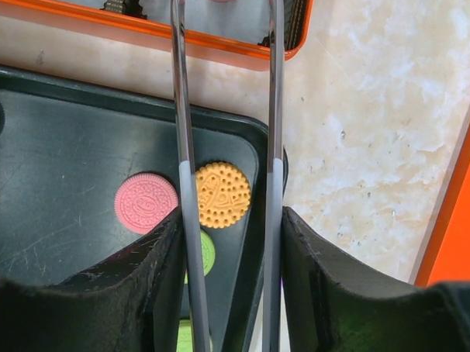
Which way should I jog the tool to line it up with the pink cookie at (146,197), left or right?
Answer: left
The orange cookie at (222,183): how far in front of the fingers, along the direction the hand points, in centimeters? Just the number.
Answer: 6.8
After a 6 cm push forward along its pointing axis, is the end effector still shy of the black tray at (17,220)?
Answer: Nope
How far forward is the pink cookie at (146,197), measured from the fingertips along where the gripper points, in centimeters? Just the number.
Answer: 5.8
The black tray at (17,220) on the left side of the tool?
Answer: Yep
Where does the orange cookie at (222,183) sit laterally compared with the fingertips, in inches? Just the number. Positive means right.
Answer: -0.5
